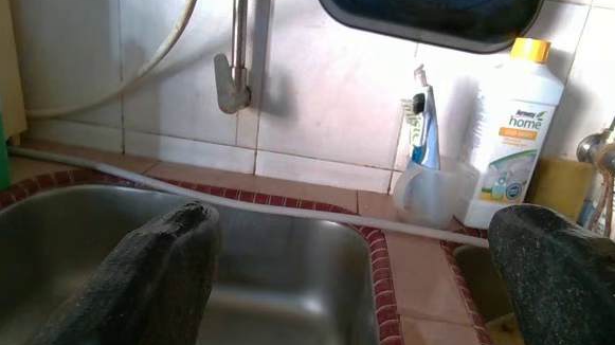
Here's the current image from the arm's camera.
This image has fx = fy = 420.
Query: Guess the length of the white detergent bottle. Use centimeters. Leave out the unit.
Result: 23.0
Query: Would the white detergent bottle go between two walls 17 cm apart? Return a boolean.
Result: true
